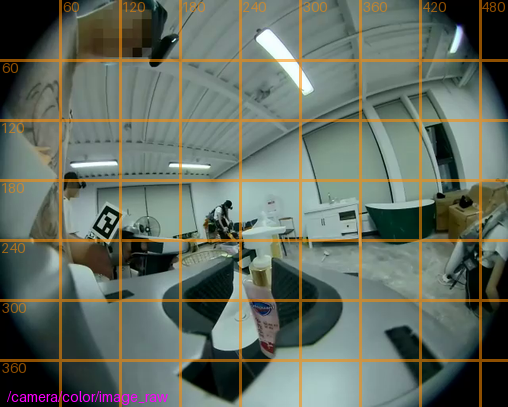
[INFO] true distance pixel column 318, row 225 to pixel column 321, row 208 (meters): 0.33
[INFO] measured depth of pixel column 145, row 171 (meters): 3.25
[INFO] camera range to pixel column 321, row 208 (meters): 2.05
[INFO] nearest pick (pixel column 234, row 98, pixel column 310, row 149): pixel column 234, row 98
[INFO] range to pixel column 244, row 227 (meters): 4.06
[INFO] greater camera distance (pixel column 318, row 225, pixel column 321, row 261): pixel column 318, row 225
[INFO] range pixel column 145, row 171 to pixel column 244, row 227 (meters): 3.99
